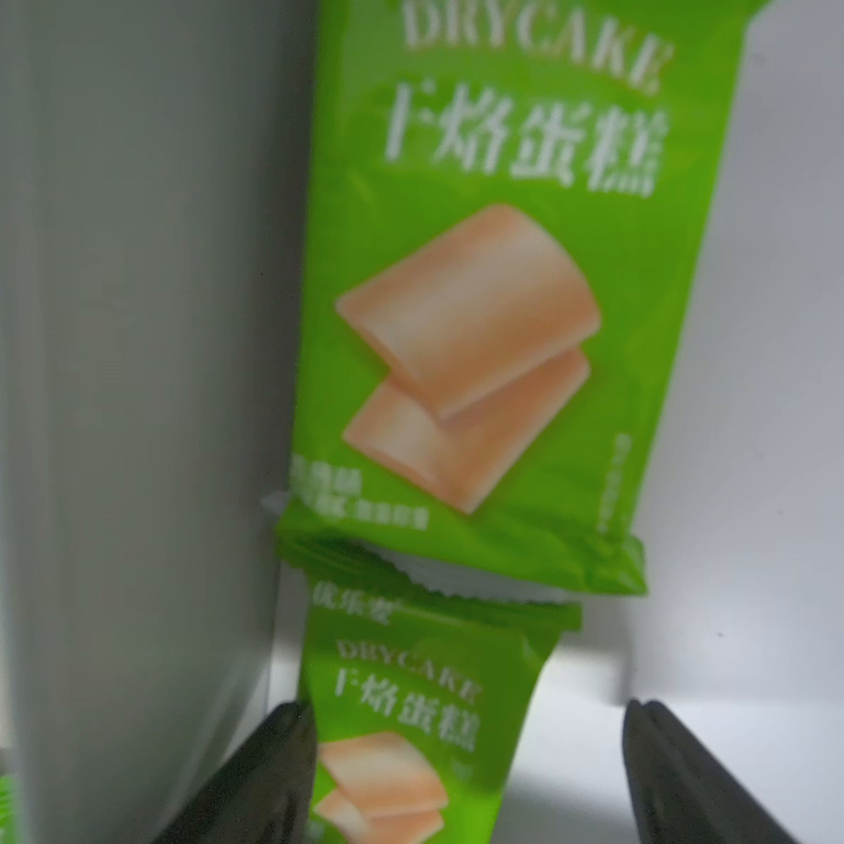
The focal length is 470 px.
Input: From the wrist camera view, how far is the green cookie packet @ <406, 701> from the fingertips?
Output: 0.6 inches.
